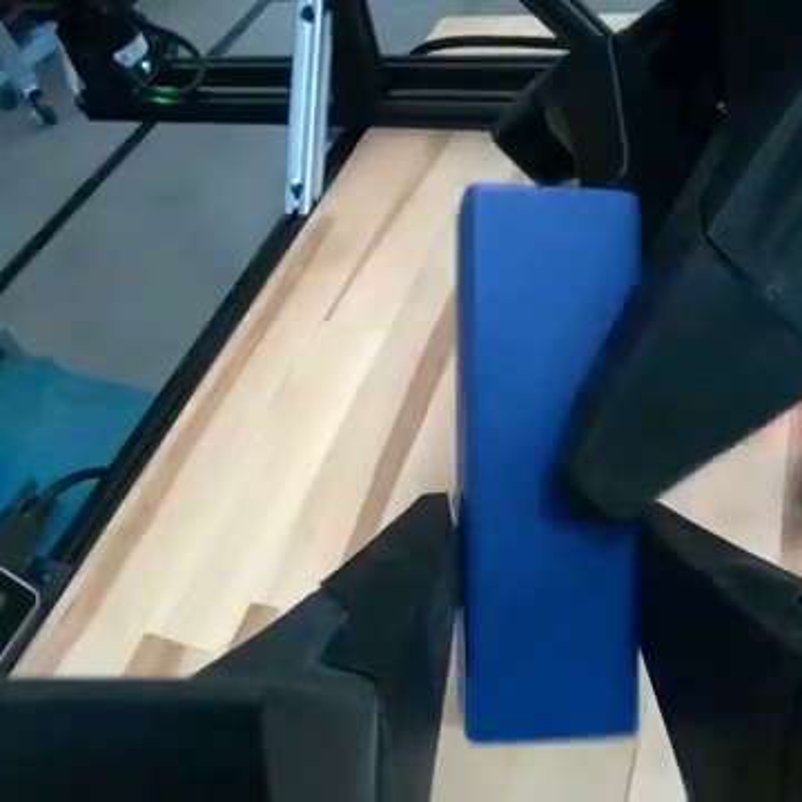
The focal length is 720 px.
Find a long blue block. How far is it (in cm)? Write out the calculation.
Position in the image: (549, 241)
Opposite edges: (549, 190), (549, 738)
Apparent span = 738 - 190 = 548 px
Physical span ≈ 7.3 cm
Distance from the camera = focal length × physical span / apparent span = 720 × 7.3 / 548 = 9.6 cm
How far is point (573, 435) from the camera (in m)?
0.092
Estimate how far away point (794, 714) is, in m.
0.061
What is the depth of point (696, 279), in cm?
8.5
